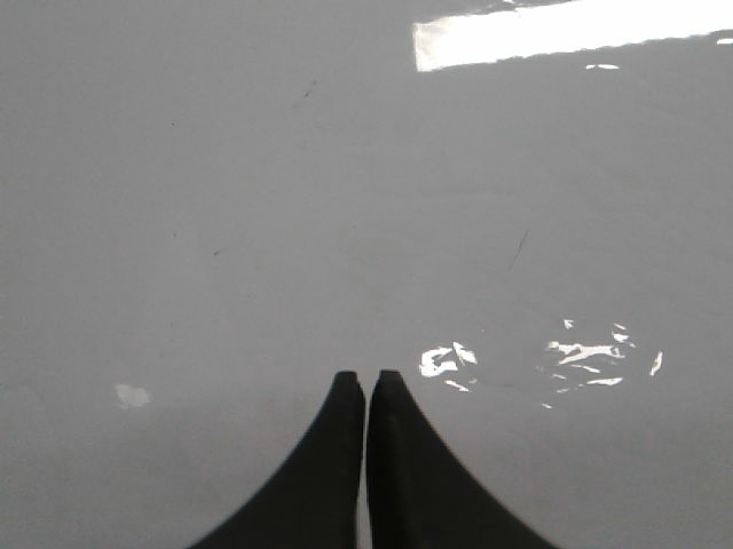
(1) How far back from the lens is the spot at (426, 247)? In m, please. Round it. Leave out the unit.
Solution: 0.21
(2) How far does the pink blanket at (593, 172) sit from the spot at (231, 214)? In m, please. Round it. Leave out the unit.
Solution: not in the image
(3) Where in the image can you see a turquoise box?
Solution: no turquoise box visible
